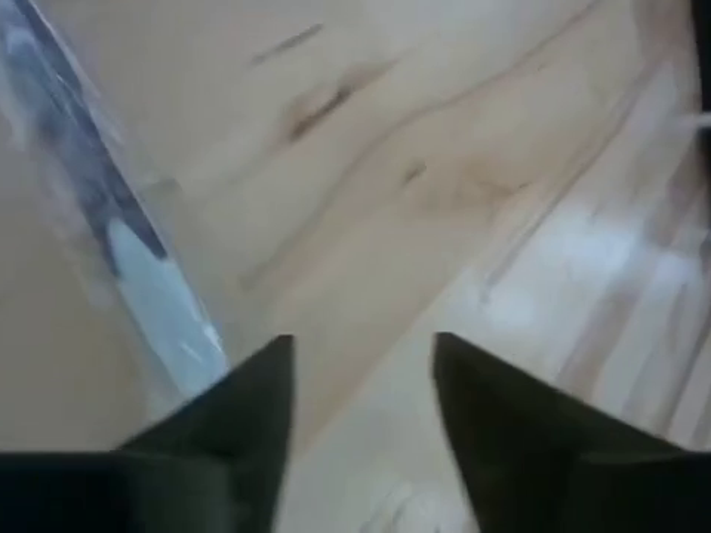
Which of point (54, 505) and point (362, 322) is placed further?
point (362, 322)

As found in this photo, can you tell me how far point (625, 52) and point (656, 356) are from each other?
21.1 cm

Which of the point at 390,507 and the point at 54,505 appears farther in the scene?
the point at 390,507

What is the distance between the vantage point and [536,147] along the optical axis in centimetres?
23.4

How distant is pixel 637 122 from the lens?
31.5 cm

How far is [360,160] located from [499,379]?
0.095 meters

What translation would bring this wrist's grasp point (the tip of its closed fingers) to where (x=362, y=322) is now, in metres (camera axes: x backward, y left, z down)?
(-0.051, 0.001, -0.001)

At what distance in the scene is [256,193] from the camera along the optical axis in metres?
0.133

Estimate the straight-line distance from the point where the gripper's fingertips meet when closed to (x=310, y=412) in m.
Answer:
0.049

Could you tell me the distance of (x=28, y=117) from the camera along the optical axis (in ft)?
0.311

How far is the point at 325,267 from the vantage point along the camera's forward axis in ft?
0.491

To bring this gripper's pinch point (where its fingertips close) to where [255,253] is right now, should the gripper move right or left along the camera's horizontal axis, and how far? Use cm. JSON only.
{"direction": "left", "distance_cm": 3.1}

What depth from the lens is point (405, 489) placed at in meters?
0.180

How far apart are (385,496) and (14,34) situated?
0.565 feet

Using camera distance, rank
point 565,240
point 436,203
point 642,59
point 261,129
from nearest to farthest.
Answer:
point 261,129
point 436,203
point 565,240
point 642,59

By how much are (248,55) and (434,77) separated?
8.0 cm

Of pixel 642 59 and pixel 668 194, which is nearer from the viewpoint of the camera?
pixel 642 59

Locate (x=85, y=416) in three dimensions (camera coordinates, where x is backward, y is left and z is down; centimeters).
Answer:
(-10.4, 6.1, 3.4)

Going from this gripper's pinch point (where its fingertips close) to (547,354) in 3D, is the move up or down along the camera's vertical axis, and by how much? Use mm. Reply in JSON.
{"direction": "down", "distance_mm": 25}

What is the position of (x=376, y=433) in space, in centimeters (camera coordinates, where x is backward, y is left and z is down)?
(-16.8, -0.7, 5.8)

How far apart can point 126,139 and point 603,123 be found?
26.6cm

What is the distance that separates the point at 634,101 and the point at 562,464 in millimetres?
319

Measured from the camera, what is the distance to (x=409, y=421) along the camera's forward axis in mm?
180

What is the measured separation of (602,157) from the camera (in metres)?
0.282

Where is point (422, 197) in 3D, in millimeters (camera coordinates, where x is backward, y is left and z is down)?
(-180, -25, -25)

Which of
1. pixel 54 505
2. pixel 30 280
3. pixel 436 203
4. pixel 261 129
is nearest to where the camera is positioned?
pixel 54 505

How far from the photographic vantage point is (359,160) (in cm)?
15.8
